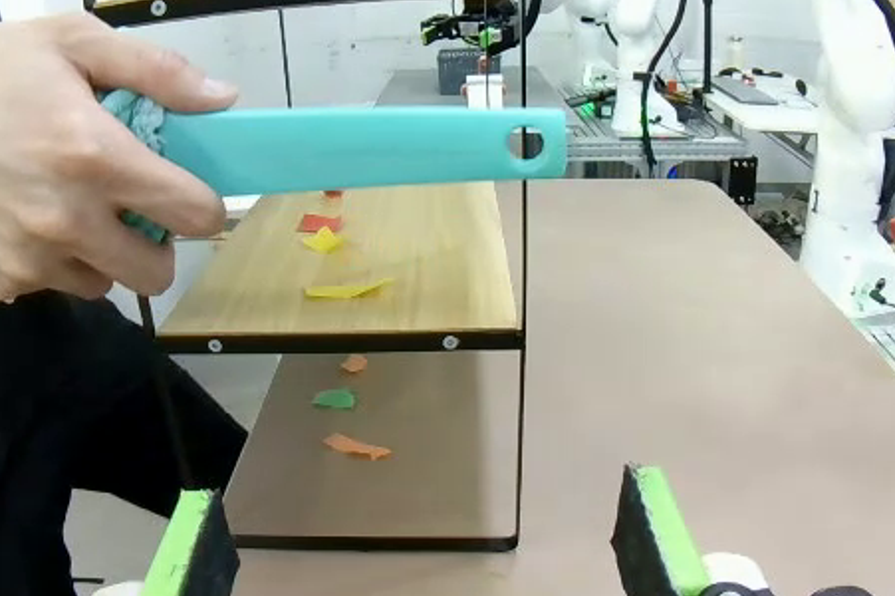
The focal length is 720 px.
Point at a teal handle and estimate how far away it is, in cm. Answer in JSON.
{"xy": [245, 149], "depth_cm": 24.5}
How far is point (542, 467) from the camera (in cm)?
50.0
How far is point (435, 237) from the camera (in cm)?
48.7
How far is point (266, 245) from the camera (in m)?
0.490
